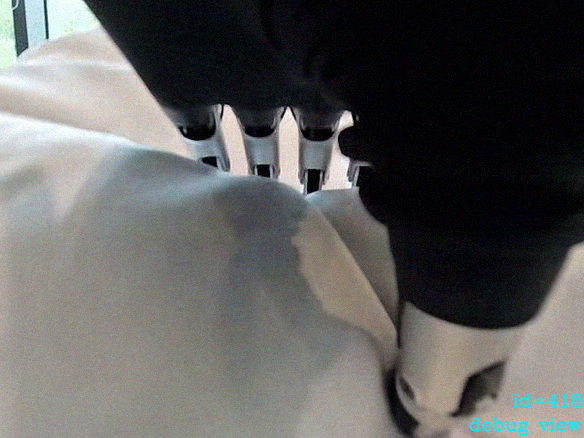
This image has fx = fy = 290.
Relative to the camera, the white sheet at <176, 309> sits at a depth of 9.2cm.
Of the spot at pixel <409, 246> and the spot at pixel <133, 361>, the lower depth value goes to the spot at pixel <409, 246>.
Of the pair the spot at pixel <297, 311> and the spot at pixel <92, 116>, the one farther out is the spot at pixel <92, 116>.
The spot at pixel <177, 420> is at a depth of 7.5cm.
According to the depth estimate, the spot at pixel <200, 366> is 8.3cm from the camera.
